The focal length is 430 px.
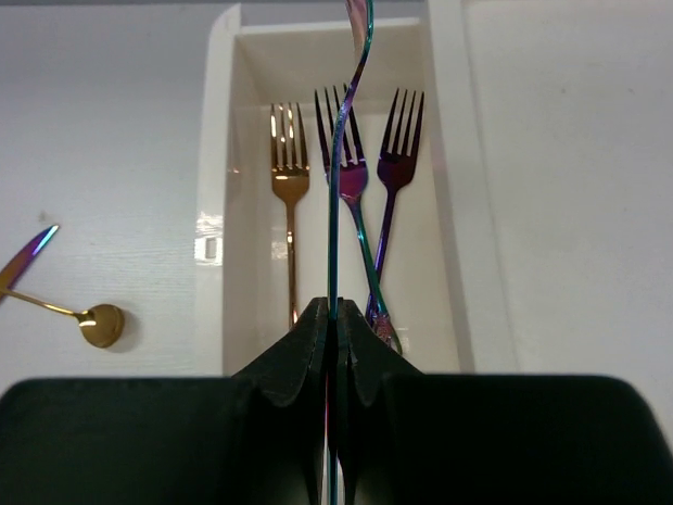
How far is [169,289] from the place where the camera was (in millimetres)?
410

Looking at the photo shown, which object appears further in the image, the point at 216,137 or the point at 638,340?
the point at 216,137

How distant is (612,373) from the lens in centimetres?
16.9

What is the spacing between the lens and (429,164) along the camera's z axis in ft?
0.870

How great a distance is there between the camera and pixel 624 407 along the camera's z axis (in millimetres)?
33

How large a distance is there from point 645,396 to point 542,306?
0.051m

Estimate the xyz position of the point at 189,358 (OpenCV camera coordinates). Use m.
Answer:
(-0.137, 0.099, 0.396)

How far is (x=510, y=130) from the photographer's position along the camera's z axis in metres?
0.191

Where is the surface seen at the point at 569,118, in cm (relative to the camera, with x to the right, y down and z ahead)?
(10.6, -6.1, 19.3)

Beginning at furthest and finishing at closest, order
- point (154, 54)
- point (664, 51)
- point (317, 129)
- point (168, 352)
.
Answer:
point (154, 54), point (168, 352), point (317, 129), point (664, 51)

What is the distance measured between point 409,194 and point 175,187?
0.890 feet

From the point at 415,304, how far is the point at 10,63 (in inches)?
20.42

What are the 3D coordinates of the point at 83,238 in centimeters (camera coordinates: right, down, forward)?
(-25.2, -1.4, 41.9)

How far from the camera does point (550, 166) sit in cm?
18.8

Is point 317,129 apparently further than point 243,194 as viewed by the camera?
Yes

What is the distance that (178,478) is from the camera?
2.9 cm

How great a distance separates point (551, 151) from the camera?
18.9cm

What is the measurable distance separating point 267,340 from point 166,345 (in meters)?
0.201

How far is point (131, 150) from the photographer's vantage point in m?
0.442

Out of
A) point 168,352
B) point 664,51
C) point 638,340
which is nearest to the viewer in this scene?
point 638,340

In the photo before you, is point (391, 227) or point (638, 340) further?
point (391, 227)

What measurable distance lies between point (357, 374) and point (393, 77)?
0.216 m

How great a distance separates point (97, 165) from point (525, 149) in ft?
1.369
